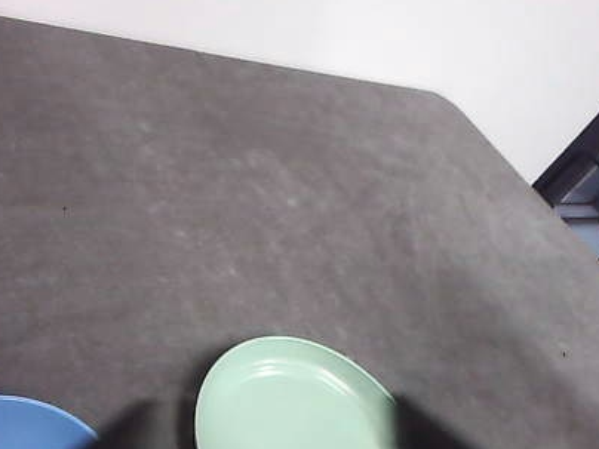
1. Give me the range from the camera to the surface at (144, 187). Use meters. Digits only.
0.638
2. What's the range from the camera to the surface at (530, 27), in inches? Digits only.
48.7
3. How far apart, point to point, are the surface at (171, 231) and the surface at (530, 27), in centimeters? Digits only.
89.4
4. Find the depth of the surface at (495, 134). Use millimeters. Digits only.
1453
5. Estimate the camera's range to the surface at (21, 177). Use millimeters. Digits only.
567
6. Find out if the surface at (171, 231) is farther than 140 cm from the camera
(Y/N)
N
